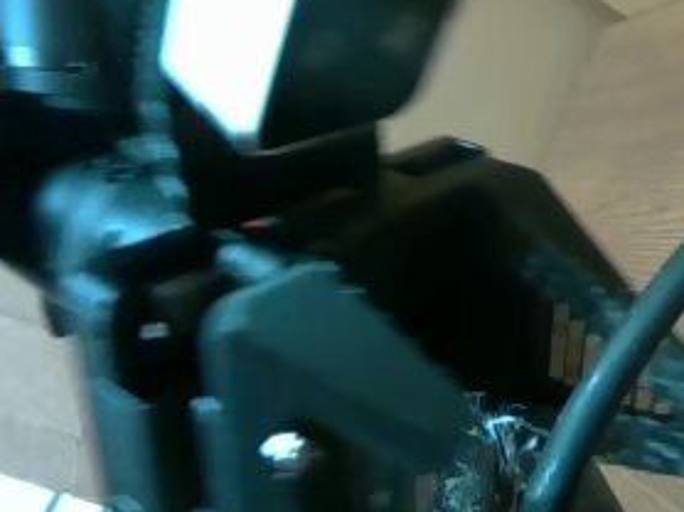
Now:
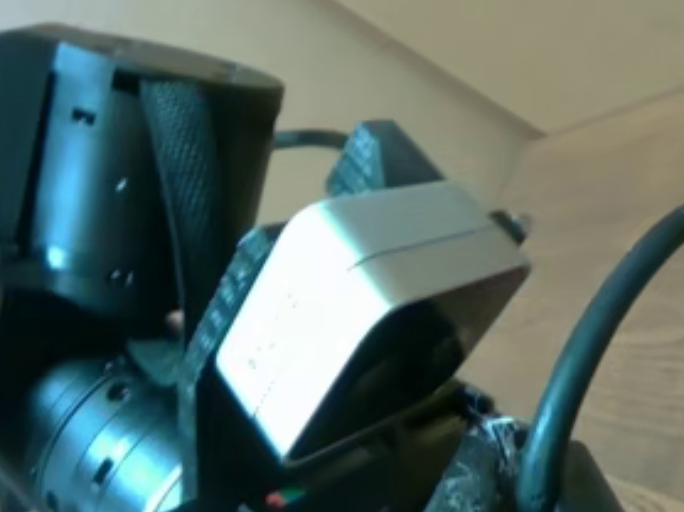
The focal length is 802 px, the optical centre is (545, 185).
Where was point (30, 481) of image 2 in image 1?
moved
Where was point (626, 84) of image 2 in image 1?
out of view
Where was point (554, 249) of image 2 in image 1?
[634, 133]
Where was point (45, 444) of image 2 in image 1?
moved
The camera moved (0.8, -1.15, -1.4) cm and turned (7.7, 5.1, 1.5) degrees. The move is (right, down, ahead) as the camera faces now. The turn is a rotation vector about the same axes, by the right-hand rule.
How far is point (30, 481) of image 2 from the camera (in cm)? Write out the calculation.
Same point in image 1: it moved, so can't triangulate
Estimated depth ≈ 18.7 cm
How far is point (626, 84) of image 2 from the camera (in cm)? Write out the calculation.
Same point in image 1: out of view, so can't triangulate
Estimated depth ≈ 84.7 cm
